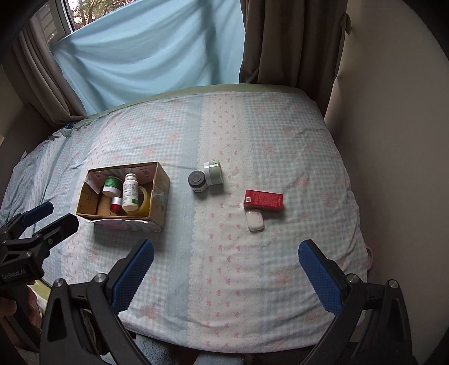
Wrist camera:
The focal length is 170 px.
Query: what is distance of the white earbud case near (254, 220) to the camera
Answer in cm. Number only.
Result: 44.7
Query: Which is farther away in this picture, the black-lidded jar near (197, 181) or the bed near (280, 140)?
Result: bed
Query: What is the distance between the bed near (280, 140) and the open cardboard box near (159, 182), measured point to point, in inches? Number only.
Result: 16.5
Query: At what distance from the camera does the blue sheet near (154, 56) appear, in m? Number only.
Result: 0.718
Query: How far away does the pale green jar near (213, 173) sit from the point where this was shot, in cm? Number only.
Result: 46.9
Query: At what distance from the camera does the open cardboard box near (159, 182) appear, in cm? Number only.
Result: 45.8
